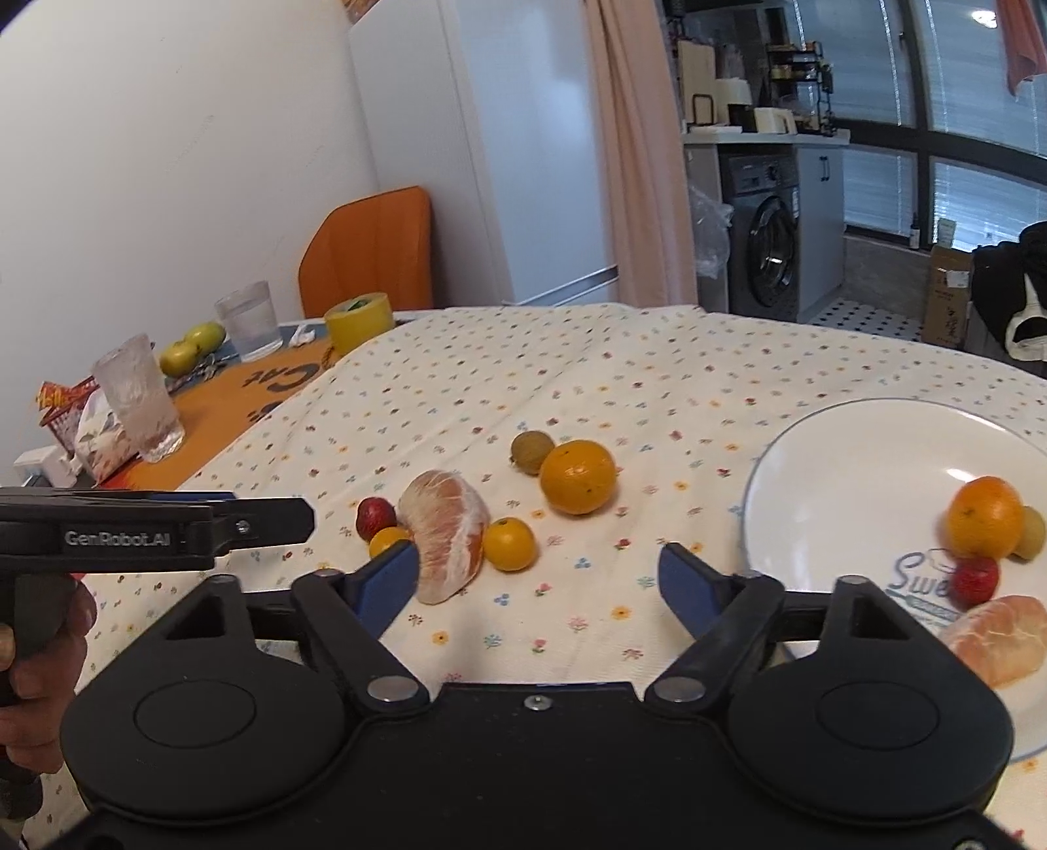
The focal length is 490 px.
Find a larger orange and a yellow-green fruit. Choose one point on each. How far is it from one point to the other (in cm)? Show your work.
Larger orange: pixel (580, 473), depth ≈ 24.4 cm
Yellow-green fruit: pixel (532, 446), depth ≈ 28.5 cm
Offset across the image ≈ 2.7 cm
Depth offset = 28.5 - 24.4 = 4.1 cm
Straight-line distance = √(offset across the image² + depth offset²) = √(2.7² + 4.1²) = 4.9 cm
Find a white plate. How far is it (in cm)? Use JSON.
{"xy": [856, 485], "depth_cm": 21.4}
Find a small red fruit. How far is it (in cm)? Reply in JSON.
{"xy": [376, 514], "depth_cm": 25.4}
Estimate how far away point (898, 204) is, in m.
1.83
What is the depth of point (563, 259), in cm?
108.0
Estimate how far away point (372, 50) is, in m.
0.92
